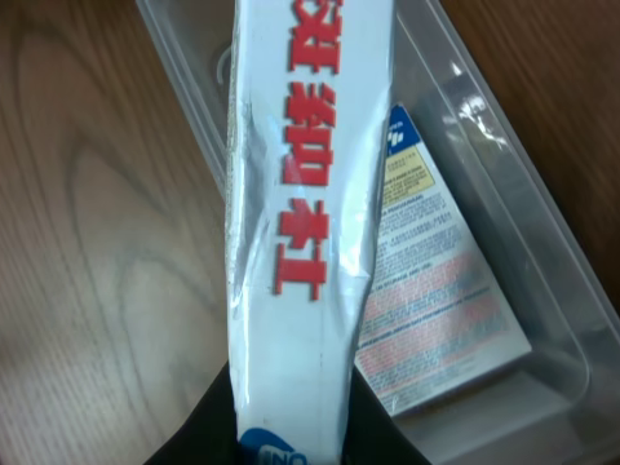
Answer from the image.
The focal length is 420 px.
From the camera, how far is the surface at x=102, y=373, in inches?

roughly 11.5 inches

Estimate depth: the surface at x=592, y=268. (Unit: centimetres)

roughly 27.7 centimetres

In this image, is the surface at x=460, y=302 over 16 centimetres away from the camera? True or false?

true

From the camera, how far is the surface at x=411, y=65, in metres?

roughly 0.295 metres

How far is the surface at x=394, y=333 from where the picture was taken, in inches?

roughly 9.7 inches

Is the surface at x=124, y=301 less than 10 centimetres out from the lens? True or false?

false

